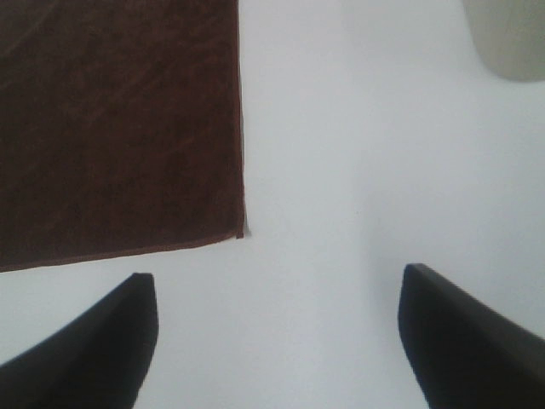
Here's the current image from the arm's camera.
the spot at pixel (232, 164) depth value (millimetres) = 318
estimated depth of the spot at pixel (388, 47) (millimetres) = 311
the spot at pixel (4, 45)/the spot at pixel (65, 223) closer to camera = spot at pixel (65, 223)
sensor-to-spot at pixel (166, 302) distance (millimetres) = 304
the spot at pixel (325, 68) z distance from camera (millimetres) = 320
